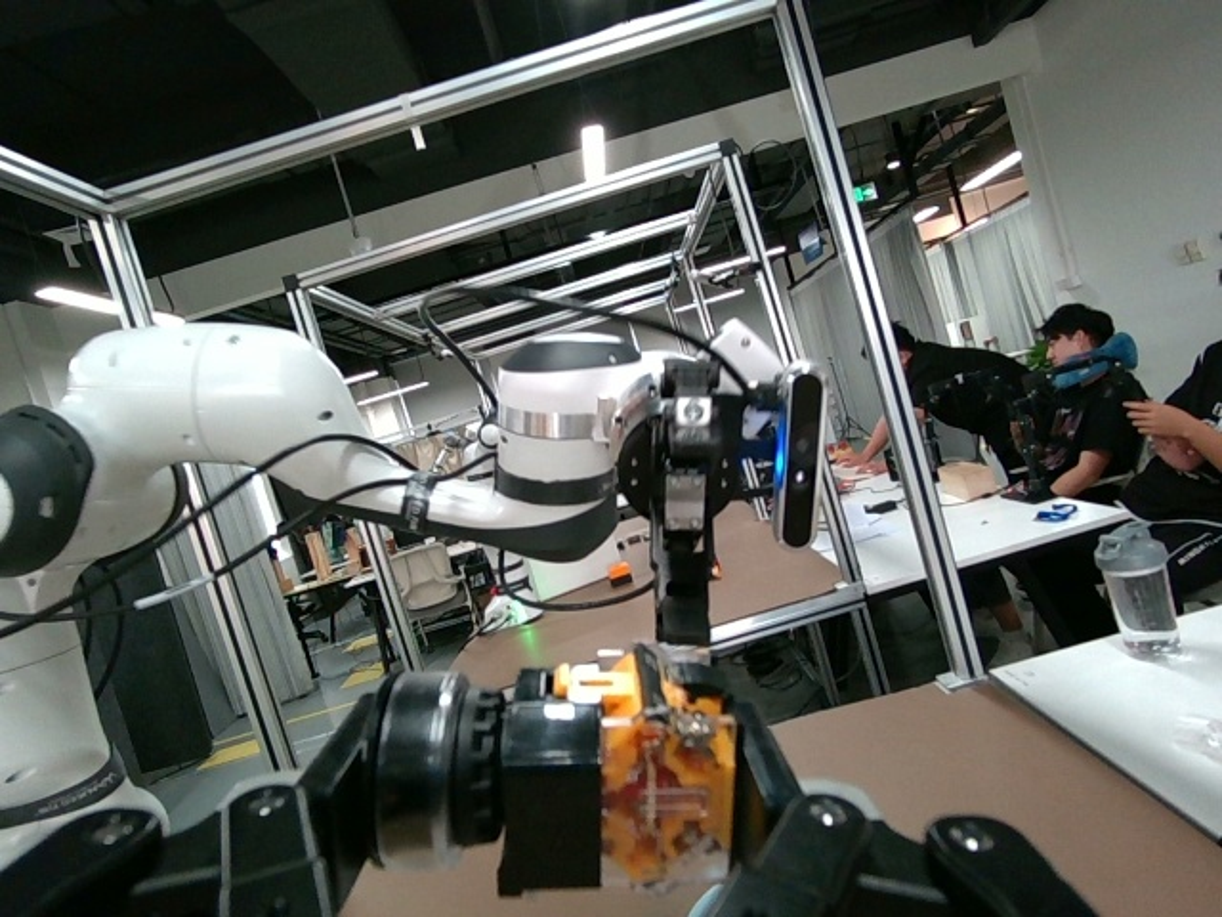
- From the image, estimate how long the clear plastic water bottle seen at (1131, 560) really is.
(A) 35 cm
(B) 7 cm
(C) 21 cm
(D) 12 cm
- C
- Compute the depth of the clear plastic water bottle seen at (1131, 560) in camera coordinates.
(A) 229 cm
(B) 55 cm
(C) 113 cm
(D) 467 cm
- C
